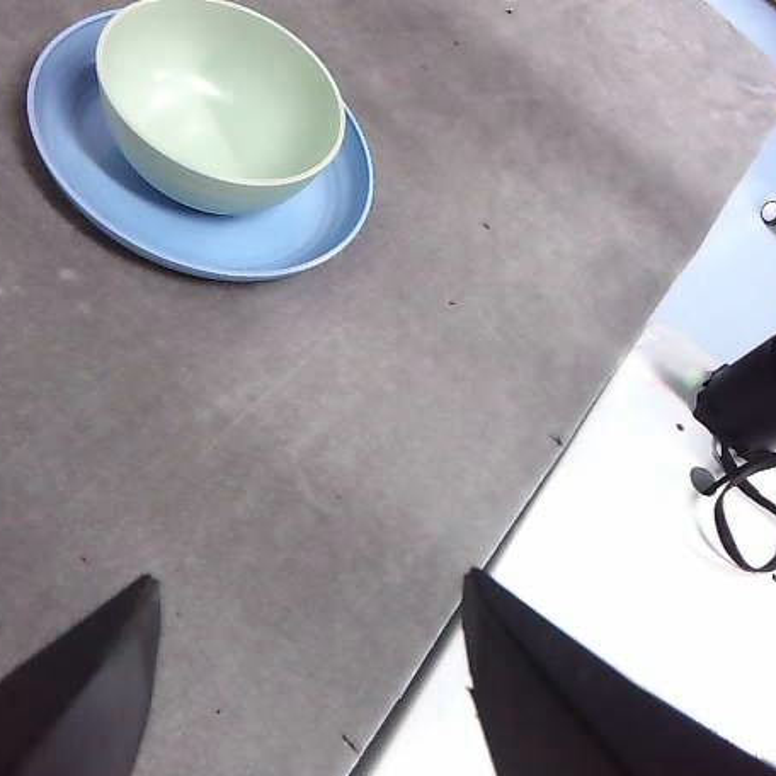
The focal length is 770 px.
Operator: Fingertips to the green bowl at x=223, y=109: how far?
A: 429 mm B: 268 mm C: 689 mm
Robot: A
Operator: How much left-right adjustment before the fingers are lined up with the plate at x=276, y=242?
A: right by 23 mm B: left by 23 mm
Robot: B
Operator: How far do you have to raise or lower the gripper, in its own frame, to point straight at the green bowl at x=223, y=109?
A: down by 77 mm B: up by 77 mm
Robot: B
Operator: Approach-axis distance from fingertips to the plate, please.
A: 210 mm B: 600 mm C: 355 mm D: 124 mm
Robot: C
